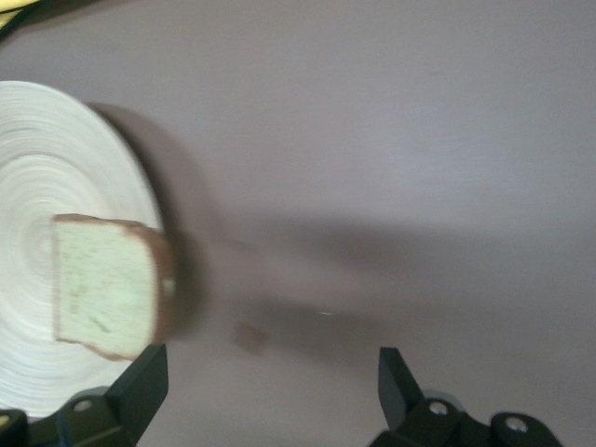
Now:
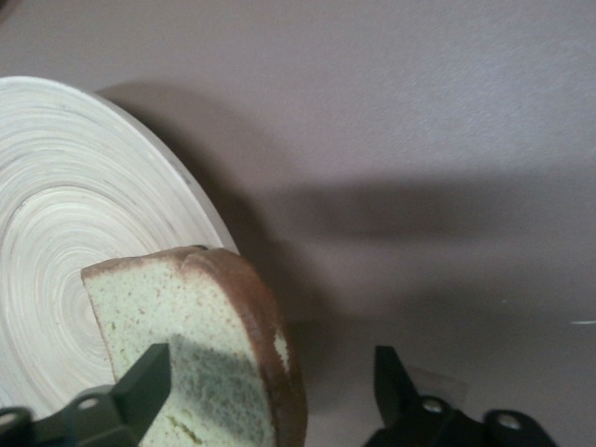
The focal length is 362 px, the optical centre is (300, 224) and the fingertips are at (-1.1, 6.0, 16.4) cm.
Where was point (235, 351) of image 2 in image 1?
[143, 282]
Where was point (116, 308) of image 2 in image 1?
[73, 245]
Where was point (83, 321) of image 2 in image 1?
[37, 249]
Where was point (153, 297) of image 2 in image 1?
[104, 244]
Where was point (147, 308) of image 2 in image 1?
[97, 249]
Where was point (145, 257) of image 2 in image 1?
[105, 220]
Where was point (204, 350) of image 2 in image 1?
[126, 279]
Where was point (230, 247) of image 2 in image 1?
[160, 228]
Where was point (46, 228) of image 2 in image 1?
[29, 179]
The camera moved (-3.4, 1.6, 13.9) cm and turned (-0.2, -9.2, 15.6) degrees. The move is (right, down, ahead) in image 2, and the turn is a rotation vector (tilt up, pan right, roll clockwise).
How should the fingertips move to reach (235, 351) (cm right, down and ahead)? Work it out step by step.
Match in image 1: (143, 282)
Lens distortion: small
With the camera's turn undone = (143, 282) rotated by (0.2, 9.2, -15.6) degrees = (227, 308)
Disparity in y = 308 - 351 = -43 px
Pixels from centre = 308 - 224 = 84 px
Depth = (focal length * move down - pixels from centre * move ahead) / disparity = (362 * 1.6 - 84 * 13.9) / (-43) = (579.2 - 1167.6) / (-43) = -588.4 / (-43) = 13.7 cm
Right of the camera = (x - centre x) * depth / focal length = (235 - 300) * 13.7 / 362 = -2.5 cm
Down from the camera = (y - centre y) * depth / focal length = (351 - 224) * 13.7 / 362 = 4.8 cm
From the fingertips = (right, down, depth) - fingertips = (-2.5, 4.8, 13.7) - (-1.1, 6.0, 16.4) = (-1.4, -1.2, -2.7) cm
Would the fingertips close on that exact spot? maybe
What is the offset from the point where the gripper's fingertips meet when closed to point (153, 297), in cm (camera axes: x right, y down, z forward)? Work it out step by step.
Match in image 1: (104, 244)
Lens distortion: small, but the parallax is too slight for a reliable depth
Depth: about 16.1 cm
Right of the camera = (x - centre x) * depth / focal length = (153 - 300) * 16.1 / 362 = -6.5 cm
Down from the camera = (y - centre y) * depth / focal length = (297 - 224) * 16.1 / 362 = 3.2 cm
From the fingertips = (right, down, depth) - fingertips = (-6.5, 3.2, 16.1) - (-1.1, 6.0, 16.4) = (-5.4, -2.8, -0.3) cm
Would the fingertips close on that exact spot? no
